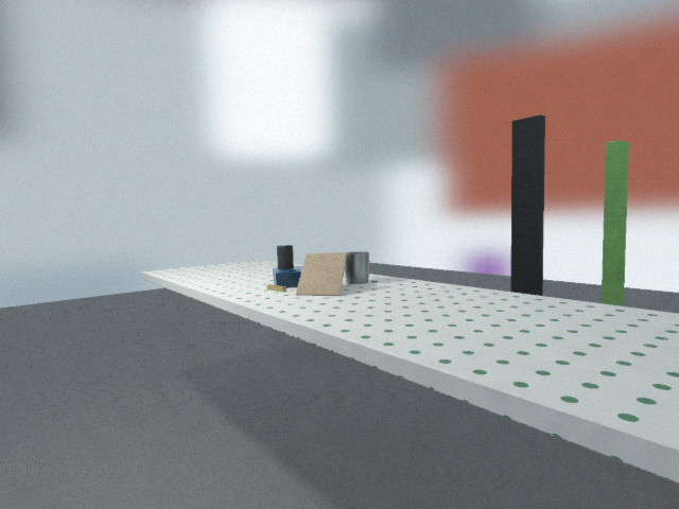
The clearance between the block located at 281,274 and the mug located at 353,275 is 10.4 cm.
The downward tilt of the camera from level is 5°.
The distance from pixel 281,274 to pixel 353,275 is 19.8 cm.
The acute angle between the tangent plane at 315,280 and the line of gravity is 47°.
